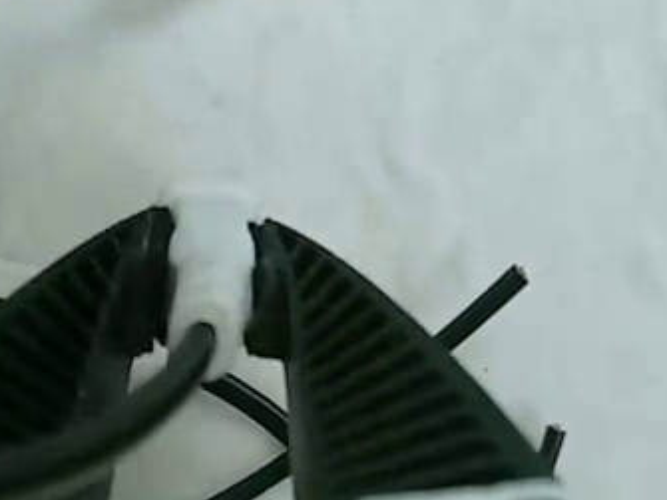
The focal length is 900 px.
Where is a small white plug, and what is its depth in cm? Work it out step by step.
Position in the image: (214, 248)
Opposite edges: (176, 283), (251, 283)
Apparent size = 251 - 176 = 75 px
Real size: about 1.1 cm
Distance from the camera = focal length * real size / apparent size = 900 * 1.1 / 75 = 13.2 cm
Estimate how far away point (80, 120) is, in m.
0.219
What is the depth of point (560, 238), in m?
0.179
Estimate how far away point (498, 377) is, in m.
0.174
